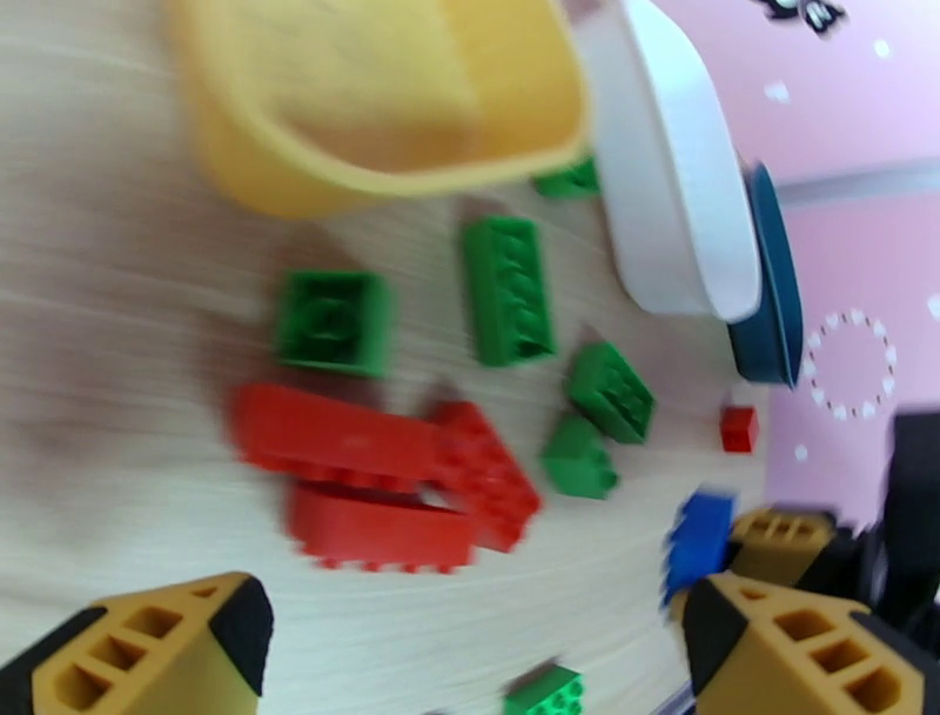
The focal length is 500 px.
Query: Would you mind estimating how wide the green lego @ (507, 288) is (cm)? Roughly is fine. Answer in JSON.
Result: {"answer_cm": 4}
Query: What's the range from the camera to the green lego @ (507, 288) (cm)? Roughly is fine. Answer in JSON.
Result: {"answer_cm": 21}
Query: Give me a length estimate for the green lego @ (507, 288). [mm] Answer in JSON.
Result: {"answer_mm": 64}
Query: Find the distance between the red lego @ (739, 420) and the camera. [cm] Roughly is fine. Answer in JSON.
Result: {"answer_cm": 44}
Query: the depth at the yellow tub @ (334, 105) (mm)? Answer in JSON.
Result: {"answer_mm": 171}
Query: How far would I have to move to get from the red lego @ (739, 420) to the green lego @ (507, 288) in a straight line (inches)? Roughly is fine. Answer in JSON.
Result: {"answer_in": 14}
